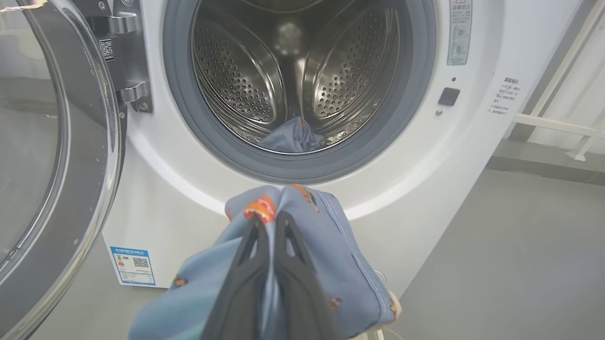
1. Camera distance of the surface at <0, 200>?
20.1 centimeters
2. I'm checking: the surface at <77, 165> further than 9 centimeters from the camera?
yes
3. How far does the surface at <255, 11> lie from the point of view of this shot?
58.8 centimeters
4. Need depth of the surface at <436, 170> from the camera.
42.8 centimeters
